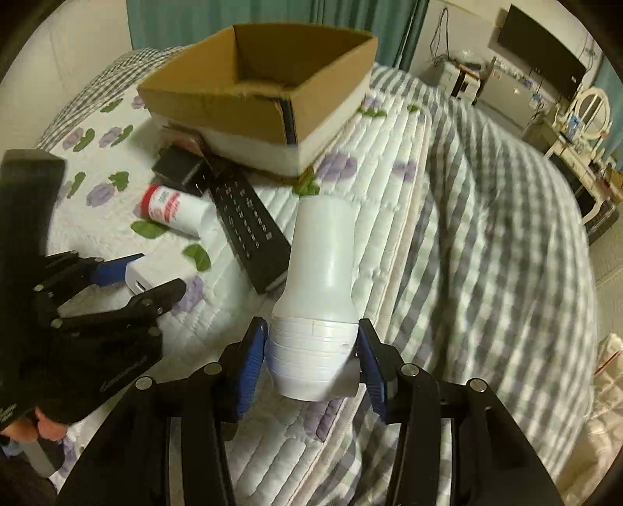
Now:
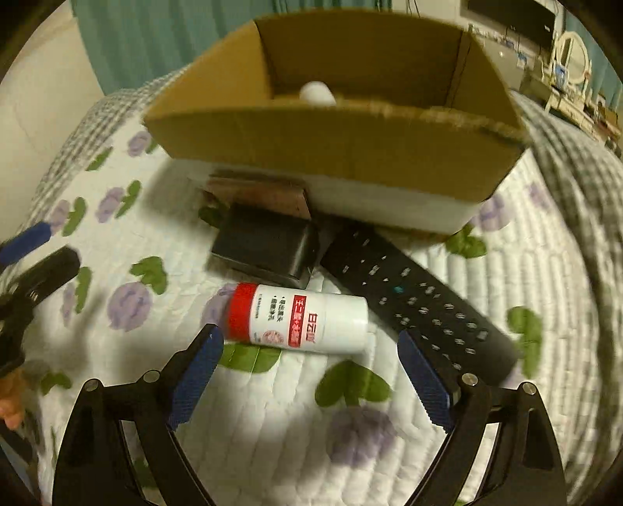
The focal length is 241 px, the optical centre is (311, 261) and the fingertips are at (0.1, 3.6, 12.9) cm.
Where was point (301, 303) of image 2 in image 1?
[176, 195]
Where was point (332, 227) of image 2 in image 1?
[220, 165]
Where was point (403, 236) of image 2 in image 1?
[266, 178]
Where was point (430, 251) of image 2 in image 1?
[279, 189]
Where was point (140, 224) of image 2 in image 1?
[124, 152]
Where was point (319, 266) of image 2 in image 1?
[208, 188]
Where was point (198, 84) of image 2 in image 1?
[177, 69]
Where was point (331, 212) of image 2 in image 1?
[221, 156]
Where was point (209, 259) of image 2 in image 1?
[154, 177]
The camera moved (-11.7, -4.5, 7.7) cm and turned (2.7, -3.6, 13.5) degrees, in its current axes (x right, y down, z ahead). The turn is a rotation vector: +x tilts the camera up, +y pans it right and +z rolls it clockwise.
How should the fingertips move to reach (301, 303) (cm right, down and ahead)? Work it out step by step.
Same point in image 1: (176, 195)
Lens distortion: too large to triangulate
Depth by eye ≈ 12.4 cm
Right of the camera = (x - centre x) * depth / focal length = (301 - 311) * 12.4 / 241 = -0.5 cm
Down from the camera = (y - centre y) * depth / focal length = (303 - 261) * 12.4 / 241 = 2.2 cm
From the fingertips = (right, down, depth) - fingertips = (-0.5, 2.2, 12.4) - (0.1, 3.6, 12.9) = (-0.6, -1.4, -0.5) cm
Would closing now pinch that exact spot? maybe
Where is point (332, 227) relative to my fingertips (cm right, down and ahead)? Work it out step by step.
Same point in image 1: (220, 165)
Lens distortion: too large to triangulate
Depth by eye ≈ 16.9 cm
Right of the camera = (x - centre x) * depth / focal length = (332 - 311) * 16.9 / 241 = 1.5 cm
Down from the camera = (y - centre y) * depth / focal length = (227 - 261) * 16.9 / 241 = -2.4 cm
From the fingertips = (right, down, depth) - fingertips = (1.5, -2.4, 16.9) - (0.1, 3.6, 12.9) = (1.4, -6.0, 4.0) cm
Would closing now pinch that exact spot? no
